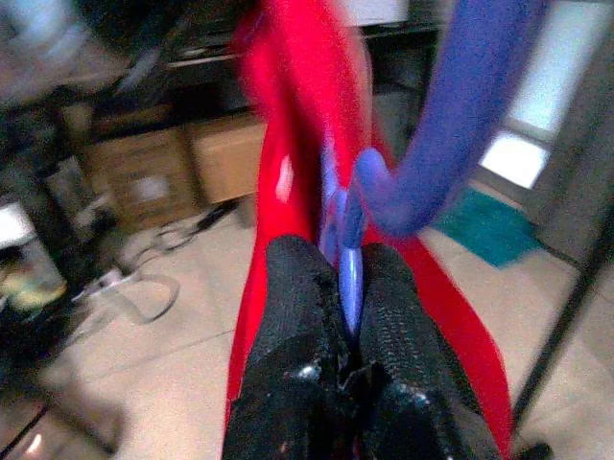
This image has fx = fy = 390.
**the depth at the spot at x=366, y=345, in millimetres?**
63 mm

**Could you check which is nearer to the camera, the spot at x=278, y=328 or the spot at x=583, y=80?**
the spot at x=278, y=328

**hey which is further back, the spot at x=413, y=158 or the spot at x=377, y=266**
the spot at x=377, y=266

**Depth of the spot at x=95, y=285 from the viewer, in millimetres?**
1232 mm

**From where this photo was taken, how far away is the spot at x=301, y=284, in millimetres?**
72 mm

